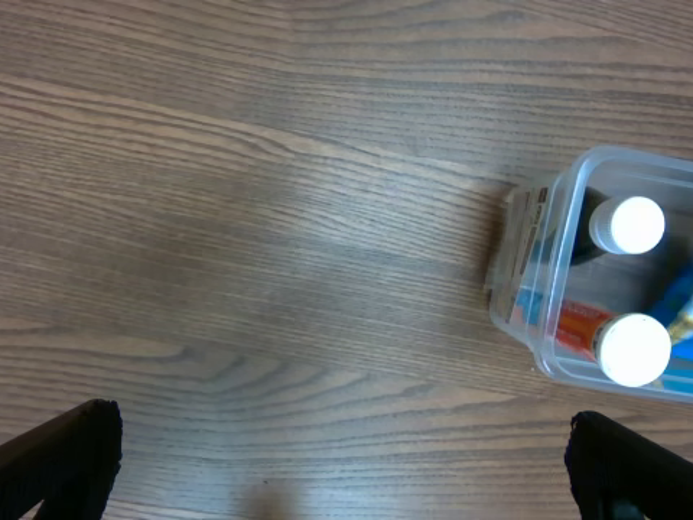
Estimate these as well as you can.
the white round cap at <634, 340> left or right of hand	right
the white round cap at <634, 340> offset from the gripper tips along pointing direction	10.7cm
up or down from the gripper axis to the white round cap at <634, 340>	down
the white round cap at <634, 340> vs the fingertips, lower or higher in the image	higher
